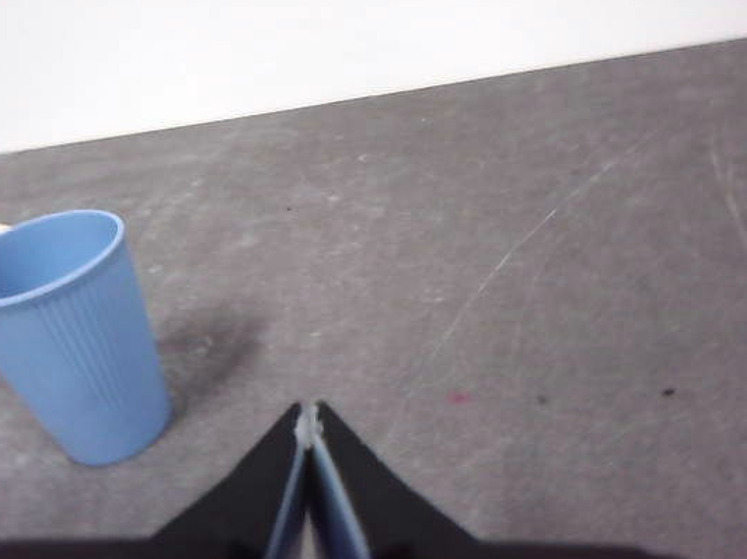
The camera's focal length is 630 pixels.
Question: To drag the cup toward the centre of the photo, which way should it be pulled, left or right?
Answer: Right

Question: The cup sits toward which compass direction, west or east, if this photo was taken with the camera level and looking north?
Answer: West

